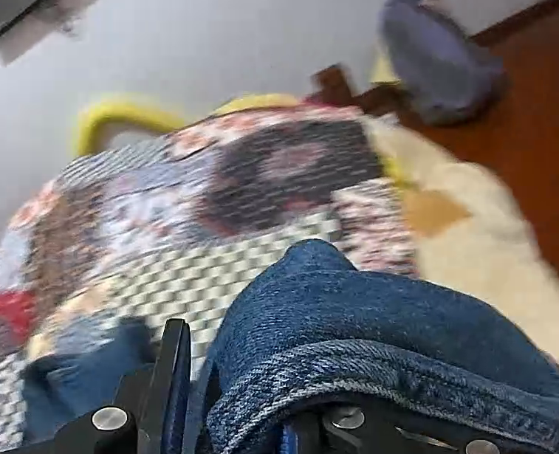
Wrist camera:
**Report the depth value at pixel (x=349, y=390).
[A] 83 millimeters
[B] 245 millimeters
[C] 143 millimeters**
A

**Report the depth value at pixel (x=214, y=40).
[A] 533 millimeters
[B] 873 millimeters
[C] 1430 millimeters**
C

**Report the depth value at pixel (x=232, y=160).
[A] 1187 millimeters
[B] 682 millimeters**
B

**Report the depth value at pixel (x=528, y=263).
[A] 333 millimeters
[B] 160 millimeters**
A

